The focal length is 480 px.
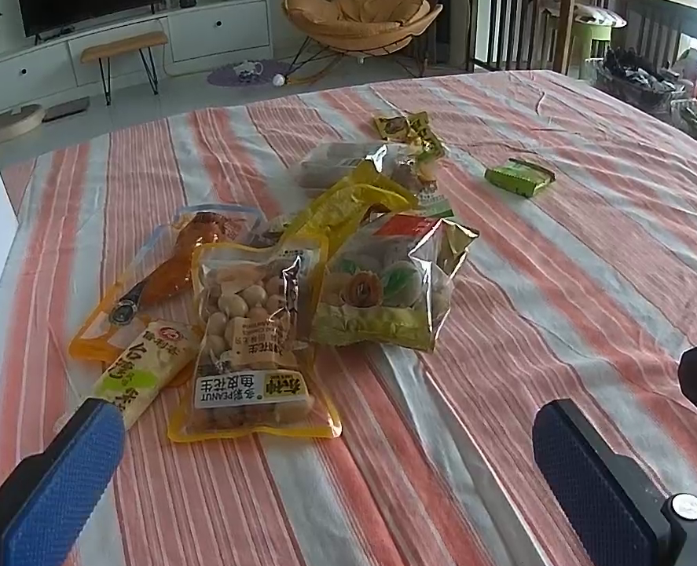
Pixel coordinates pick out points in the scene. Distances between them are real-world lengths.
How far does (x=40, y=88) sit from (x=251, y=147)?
247.6cm

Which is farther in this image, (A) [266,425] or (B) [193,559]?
(A) [266,425]

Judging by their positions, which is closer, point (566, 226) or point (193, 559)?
point (193, 559)

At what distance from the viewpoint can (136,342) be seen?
274 mm

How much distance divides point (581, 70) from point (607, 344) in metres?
2.020

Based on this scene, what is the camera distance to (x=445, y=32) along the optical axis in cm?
243.1

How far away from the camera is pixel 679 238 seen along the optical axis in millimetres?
381

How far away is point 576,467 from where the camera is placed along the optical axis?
87 millimetres

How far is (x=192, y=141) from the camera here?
0.536m

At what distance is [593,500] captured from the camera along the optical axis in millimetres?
78

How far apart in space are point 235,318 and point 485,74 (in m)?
0.685

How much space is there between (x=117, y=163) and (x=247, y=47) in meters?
2.390

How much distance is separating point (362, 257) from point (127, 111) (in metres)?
2.266

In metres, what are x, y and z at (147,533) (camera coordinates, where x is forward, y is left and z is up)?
(0.198, 0.096, -0.124)

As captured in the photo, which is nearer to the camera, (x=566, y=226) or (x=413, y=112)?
(x=566, y=226)

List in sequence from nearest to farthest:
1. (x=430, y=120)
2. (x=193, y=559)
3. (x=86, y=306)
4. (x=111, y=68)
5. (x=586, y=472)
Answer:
(x=586, y=472) → (x=193, y=559) → (x=86, y=306) → (x=430, y=120) → (x=111, y=68)

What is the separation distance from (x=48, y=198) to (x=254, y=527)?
427 mm

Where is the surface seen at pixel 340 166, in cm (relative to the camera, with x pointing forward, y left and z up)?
(41.9, 0.7, 10.4)

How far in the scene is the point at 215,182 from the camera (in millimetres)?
455

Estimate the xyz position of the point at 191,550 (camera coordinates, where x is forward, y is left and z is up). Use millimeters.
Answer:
(193, 72, -127)

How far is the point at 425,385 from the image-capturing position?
0.890 ft

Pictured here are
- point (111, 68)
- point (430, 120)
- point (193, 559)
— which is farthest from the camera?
point (111, 68)

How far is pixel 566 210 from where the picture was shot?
0.413 m
